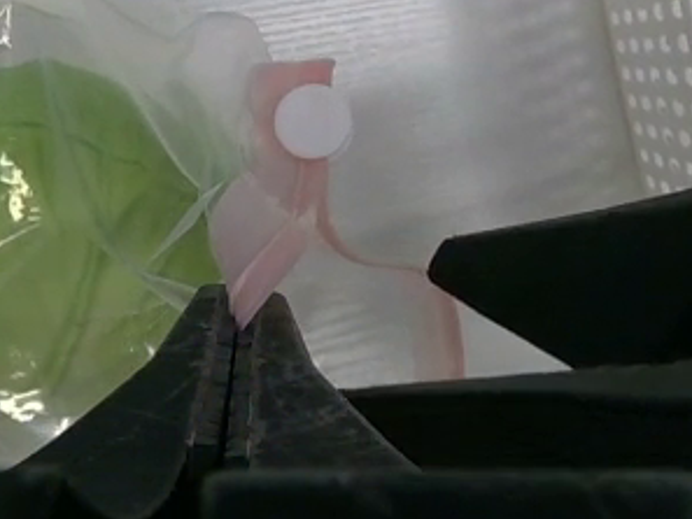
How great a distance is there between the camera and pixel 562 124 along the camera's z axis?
0.368m

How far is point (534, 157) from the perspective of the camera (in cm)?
36.7

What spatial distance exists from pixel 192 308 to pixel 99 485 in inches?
2.40

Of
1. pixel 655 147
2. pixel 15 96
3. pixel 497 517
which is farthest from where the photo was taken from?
pixel 655 147

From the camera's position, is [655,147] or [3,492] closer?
[3,492]

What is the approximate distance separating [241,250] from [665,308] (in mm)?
132

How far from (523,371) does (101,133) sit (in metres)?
0.206

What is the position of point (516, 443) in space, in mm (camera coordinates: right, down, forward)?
(27, 29, 150)

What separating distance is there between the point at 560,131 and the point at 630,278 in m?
0.147

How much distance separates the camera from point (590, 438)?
0.470 feet

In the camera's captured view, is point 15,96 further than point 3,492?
Yes

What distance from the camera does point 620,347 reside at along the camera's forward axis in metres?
0.239

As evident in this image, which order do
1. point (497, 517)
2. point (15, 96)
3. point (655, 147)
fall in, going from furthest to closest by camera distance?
1. point (655, 147)
2. point (15, 96)
3. point (497, 517)

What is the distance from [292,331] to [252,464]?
0.141ft

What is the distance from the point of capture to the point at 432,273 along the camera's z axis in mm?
249

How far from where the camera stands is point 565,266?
0.778 ft

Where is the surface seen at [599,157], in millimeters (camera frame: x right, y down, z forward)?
(102, -42, 375)

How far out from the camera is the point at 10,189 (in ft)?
0.741

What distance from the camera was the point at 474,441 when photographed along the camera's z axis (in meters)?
0.153

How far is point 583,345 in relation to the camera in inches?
9.52

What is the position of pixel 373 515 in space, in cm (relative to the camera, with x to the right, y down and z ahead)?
(0.1, 0.9, 3.4)

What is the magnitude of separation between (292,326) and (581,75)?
0.277 m

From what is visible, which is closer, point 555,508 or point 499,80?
point 555,508
